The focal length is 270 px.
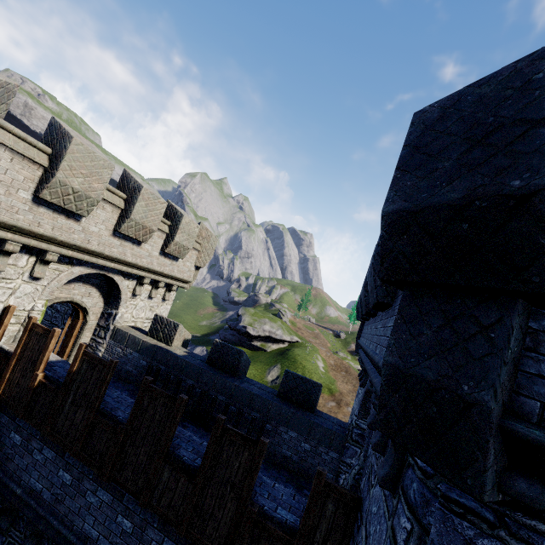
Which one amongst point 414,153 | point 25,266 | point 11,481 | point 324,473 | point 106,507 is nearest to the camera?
point 414,153

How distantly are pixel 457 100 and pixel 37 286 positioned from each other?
10694 millimetres

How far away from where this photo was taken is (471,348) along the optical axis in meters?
1.97

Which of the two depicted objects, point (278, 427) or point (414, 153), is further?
point (278, 427)

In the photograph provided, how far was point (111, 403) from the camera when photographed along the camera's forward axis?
676cm

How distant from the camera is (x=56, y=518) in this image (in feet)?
20.1

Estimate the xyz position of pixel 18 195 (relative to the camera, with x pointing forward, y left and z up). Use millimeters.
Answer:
(6805, 6347, 1924)

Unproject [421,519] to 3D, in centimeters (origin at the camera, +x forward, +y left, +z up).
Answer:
(241, -132, -218)

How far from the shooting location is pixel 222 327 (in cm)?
6994

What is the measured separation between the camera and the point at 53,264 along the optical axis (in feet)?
27.8

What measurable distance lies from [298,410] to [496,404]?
8004mm

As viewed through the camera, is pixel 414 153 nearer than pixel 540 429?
No

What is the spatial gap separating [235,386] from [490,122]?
930 centimetres

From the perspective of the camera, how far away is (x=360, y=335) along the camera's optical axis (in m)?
11.8

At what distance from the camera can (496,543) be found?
2.08 meters

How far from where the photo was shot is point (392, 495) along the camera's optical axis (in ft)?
10.2

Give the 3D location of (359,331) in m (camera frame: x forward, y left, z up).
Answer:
(11.92, -3.82, -2.59)

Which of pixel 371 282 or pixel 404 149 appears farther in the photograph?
pixel 371 282

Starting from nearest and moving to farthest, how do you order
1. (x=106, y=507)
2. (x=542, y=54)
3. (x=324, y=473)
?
1. (x=542, y=54)
2. (x=324, y=473)
3. (x=106, y=507)

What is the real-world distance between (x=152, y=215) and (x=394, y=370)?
10.1 m

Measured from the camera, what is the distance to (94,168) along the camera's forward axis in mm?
7785

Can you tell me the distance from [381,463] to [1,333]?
31.8 ft

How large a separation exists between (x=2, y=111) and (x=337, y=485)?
1042 centimetres
